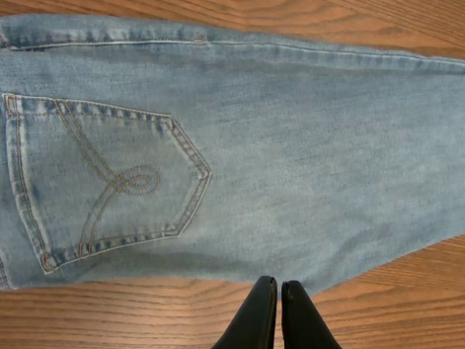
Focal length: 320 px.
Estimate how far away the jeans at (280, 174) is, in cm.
32.3
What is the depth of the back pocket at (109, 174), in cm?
28.3
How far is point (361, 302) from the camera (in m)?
0.360
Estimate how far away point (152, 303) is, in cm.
30.5
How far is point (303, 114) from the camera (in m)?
0.326
